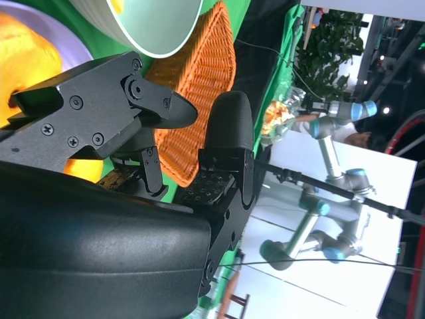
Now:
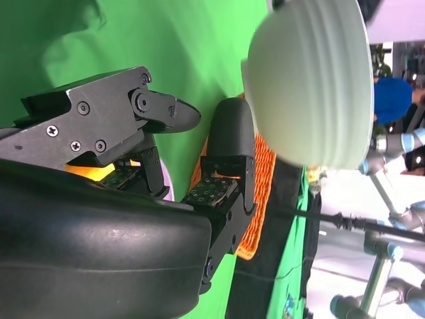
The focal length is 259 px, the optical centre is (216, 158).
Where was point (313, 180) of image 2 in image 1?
[265, 133]
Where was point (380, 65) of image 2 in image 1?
[354, 38]
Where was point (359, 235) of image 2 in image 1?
[297, 191]
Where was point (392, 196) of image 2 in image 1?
[333, 161]
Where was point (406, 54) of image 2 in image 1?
[381, 33]
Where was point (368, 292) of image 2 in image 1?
[293, 240]
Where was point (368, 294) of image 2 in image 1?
[293, 241]
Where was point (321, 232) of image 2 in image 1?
[265, 185]
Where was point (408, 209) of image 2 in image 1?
[343, 174]
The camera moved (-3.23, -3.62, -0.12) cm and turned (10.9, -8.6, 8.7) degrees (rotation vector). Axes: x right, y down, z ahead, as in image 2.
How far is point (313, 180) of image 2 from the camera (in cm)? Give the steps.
In image 1: (265, 133)
Lens distortion: small
Corrected for the turn = (265, 133) rotated by (-10.9, 8.6, -8.7) degrees = (306, 172)
Parallax in y = 172 - 180 = -8 px, too small to triangulate
Depth by eye: about 103.0 cm
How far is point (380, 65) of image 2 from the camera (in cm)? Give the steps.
In image 1: (354, 38)
Lens distortion: small
Corrected for the turn = (354, 38) rotated by (-10.9, 8.6, -8.7) degrees = (378, 64)
Parallax in x = 378 - 380 = -2 px, too small to triangulate
Depth by eye: about 425.2 cm
